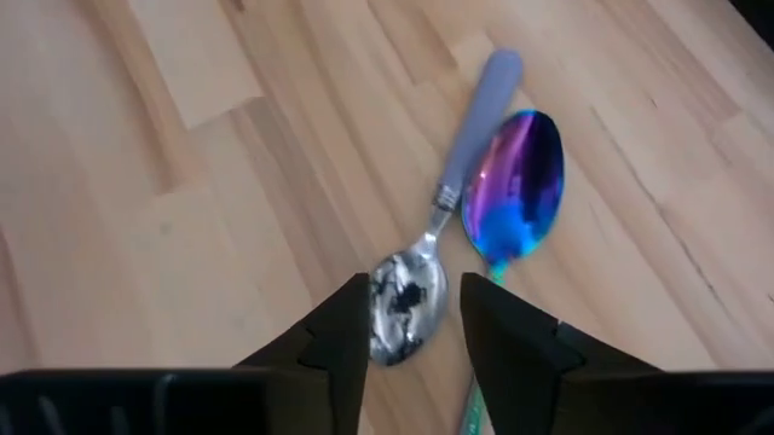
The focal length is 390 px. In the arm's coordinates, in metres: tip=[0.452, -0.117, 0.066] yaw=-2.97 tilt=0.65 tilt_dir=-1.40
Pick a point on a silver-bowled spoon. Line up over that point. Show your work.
Silver-bowled spoon: pixel (411, 295)
Where the gripper would land: (410, 305)
Gap right in the picture ≈ 0.001 m
Gap up in the picture ≈ 0.004 m
Picture right, in the arm's axes = (cos(yaw), sin(yaw)) = (cos(-2.97), sin(-2.97)) = (-0.985, -0.171)
Picture up, in the arm's axes = (-sin(yaw), cos(yaw)) = (0.171, -0.985)
Move = gap right × picture right + gap up × picture up = 0.001 × (-0.985, -0.171) + 0.004 × (0.171, -0.985) = (0.000, -0.004) m
New position = tip + move = (0.452, -0.117) + (0.000, -0.004) = (0.452, -0.121) m
Length of the move = √(0.000² + (-0.004)²) = 0.004 m
Lined up before moving (within 0.02 m)? 0.004 < 0.02, so yes
